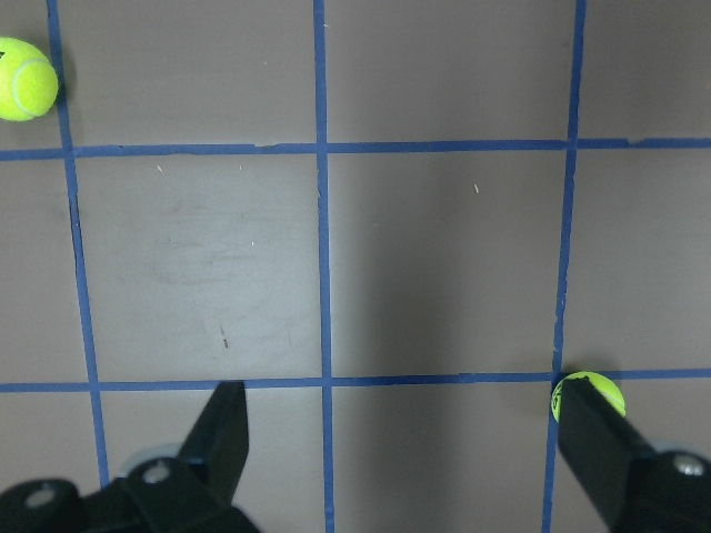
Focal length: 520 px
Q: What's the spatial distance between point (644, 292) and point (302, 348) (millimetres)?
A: About 352 mm.
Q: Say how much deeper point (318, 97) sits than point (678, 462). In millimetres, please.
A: About 389 mm.
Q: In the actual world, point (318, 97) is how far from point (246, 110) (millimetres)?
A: About 70 mm.
